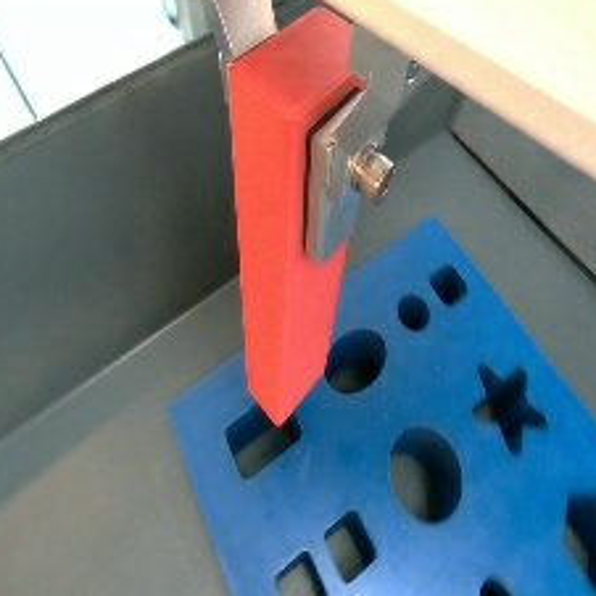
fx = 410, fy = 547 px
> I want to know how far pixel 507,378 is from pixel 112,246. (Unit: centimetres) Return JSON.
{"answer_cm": 27.9}
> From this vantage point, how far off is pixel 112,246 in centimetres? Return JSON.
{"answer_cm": 28.5}
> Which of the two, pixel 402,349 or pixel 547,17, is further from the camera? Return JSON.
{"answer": "pixel 402,349"}
